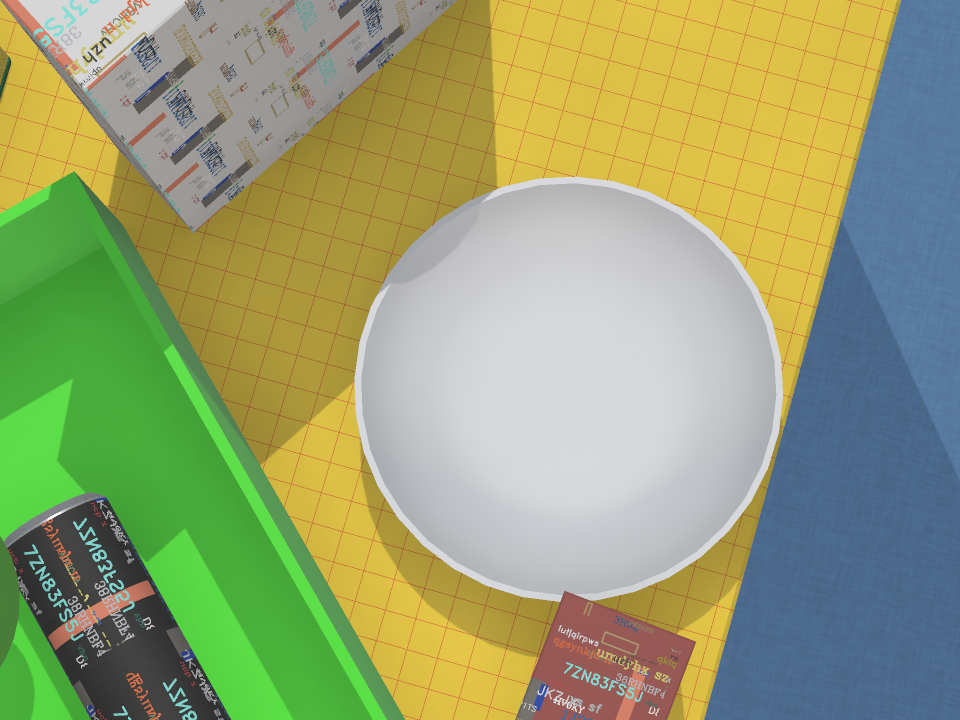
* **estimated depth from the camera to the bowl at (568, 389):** 1.165 m.
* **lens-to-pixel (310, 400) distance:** 1.172 m.
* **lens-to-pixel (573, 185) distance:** 1.140 m.
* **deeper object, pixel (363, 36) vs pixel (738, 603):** Pixel (738, 603).
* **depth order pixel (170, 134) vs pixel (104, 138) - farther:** Pixel (104, 138).
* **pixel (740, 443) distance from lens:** 1.138 m.
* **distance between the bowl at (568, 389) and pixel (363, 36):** 0.185 m.
